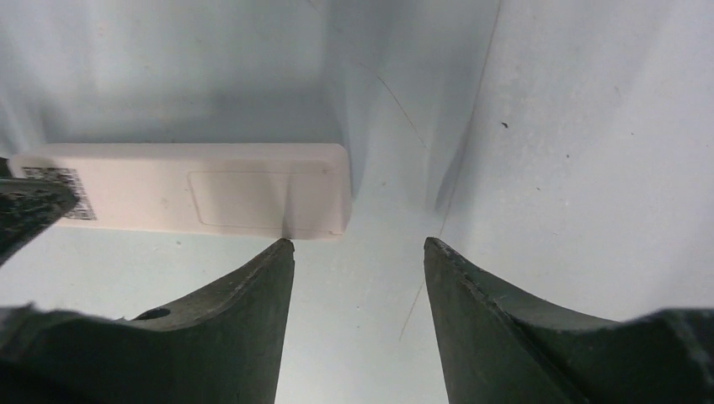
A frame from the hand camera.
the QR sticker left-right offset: Left by 12 centimetres.
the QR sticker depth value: 15 centimetres.
